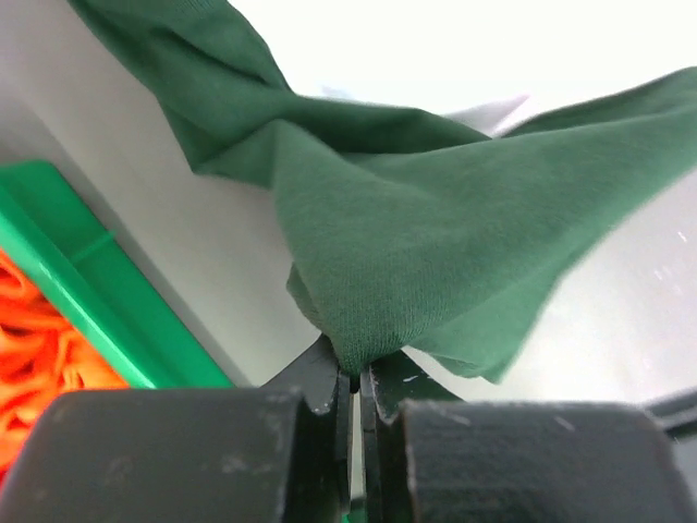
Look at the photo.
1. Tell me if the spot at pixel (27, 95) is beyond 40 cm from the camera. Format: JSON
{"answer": false}
